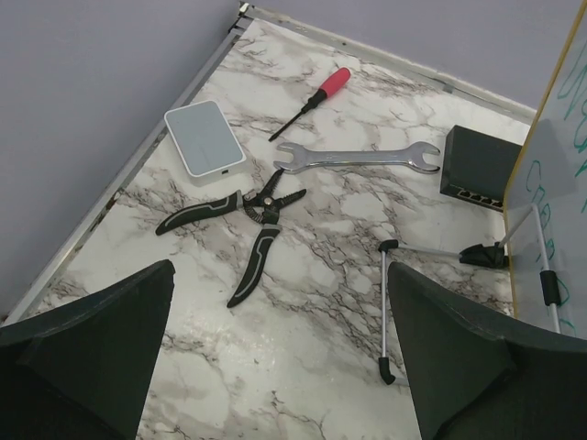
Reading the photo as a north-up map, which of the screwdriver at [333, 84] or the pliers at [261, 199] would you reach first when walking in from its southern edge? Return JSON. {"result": "the pliers"}
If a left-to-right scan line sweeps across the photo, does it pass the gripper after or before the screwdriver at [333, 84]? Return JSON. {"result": "before"}
